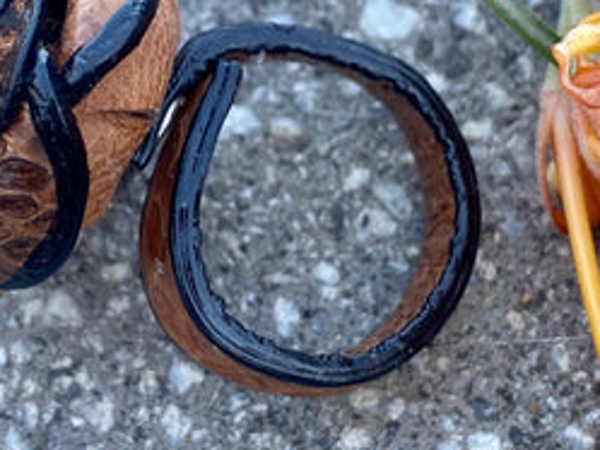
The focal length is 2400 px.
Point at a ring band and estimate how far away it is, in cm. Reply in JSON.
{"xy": [189, 174], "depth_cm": 14.9}
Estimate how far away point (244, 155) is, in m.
0.163
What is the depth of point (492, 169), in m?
0.163
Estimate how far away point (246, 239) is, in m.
0.161
